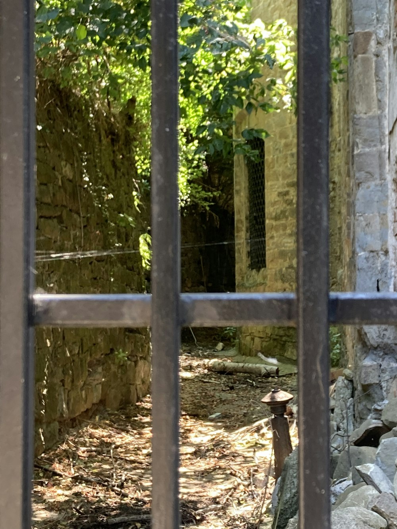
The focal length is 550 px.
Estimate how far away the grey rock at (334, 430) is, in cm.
391.2
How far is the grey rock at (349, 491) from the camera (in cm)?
245.1
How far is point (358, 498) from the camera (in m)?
2.22
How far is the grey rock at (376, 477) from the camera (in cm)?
232.6
